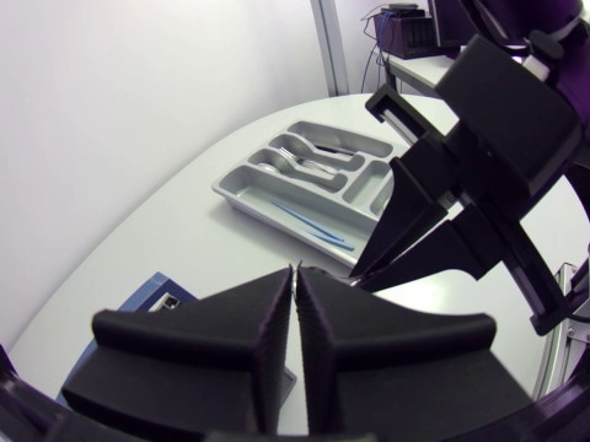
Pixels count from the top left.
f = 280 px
distant one of the drawer organizer at <306, 172>, the spot at pixel <339, 235> - the drawer organizer at <306, 172>
spatial distance the drawer organizer at <306, 172> to the spot at pixel <113, 82> - 510 mm
depth at the spot at pixel <202, 134> - 763 mm
